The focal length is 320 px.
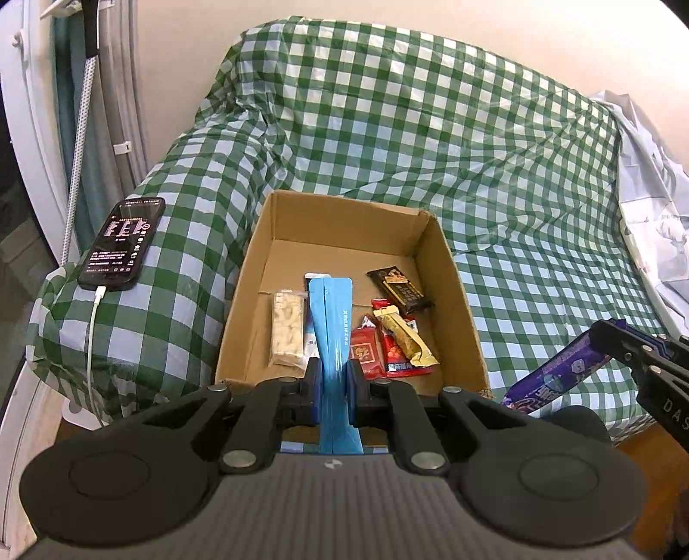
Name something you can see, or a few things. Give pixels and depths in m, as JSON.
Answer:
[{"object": "black phone", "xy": [122, 241], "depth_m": 0.298}, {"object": "long blue sachet", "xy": [331, 318], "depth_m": 0.159}, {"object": "open cardboard box", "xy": [450, 275], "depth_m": 0.421}]

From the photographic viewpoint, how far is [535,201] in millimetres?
700

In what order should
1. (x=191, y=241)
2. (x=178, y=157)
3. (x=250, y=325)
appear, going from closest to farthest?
(x=191, y=241) → (x=250, y=325) → (x=178, y=157)

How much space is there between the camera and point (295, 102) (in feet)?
2.08

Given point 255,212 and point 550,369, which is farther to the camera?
point 255,212

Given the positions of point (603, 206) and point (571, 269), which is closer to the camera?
point (571, 269)

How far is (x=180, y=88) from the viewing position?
74.6 centimetres

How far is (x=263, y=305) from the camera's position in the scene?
17.60 inches

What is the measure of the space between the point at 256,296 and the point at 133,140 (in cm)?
74.8

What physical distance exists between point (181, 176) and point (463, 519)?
503 mm

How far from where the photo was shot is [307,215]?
20.12 inches

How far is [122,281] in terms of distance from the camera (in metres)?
0.26

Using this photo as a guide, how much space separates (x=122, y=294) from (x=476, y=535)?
33.0cm

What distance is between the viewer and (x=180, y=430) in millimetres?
65

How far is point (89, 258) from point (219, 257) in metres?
0.17

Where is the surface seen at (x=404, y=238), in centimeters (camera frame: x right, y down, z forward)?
(11.7, -8.5, 53.6)

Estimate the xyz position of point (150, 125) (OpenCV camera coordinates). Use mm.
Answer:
(-602, -529, 819)

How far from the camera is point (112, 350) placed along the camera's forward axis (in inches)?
9.13
